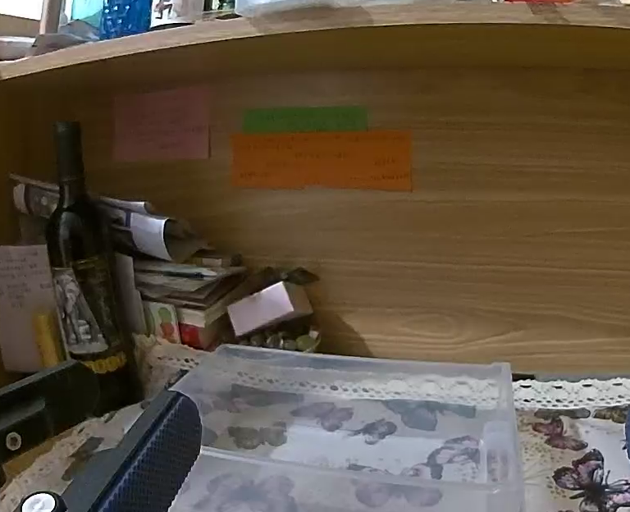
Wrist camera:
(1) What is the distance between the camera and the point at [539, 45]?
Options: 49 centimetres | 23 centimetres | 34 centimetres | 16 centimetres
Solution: 34 centimetres
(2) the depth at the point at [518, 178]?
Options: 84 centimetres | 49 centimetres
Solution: 49 centimetres
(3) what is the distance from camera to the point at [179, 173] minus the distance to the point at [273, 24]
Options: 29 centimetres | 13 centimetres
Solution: 29 centimetres
